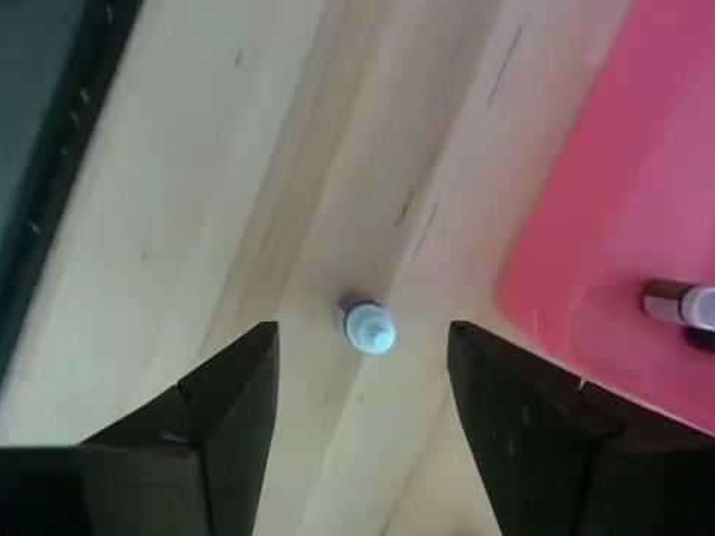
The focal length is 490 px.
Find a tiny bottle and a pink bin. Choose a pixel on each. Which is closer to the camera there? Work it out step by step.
Tiny bottle: pixel (690, 304), depth ≈ 20.3 cm
Pink bin: pixel (674, 201), depth ≈ 22.8 cm
Comparison: 20.3 < 22.8
Answer: tiny bottle
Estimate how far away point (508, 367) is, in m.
0.081
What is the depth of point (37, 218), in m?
0.195
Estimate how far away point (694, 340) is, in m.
0.236
